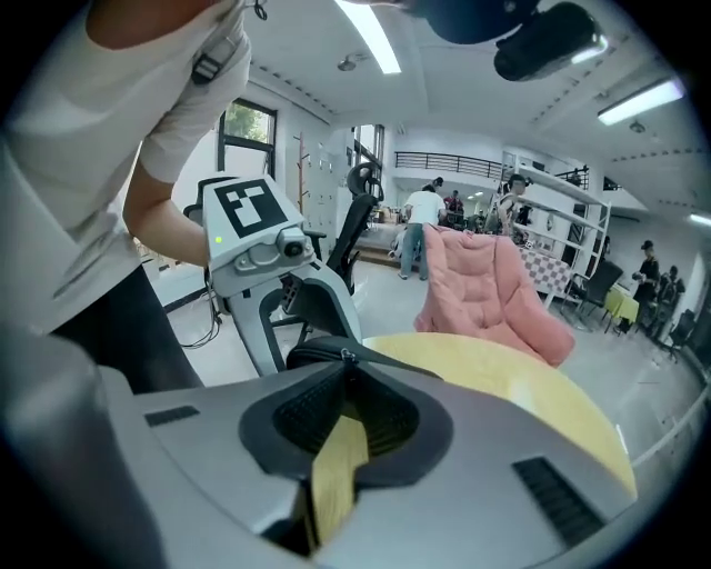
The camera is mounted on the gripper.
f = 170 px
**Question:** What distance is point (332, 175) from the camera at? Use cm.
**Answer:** around 281.3 cm

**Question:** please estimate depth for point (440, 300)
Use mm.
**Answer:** around 618 mm

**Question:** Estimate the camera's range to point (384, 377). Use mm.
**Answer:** around 80 mm

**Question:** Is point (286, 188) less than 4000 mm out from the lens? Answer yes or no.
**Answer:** yes

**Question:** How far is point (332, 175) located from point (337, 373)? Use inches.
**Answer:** around 135.2 in

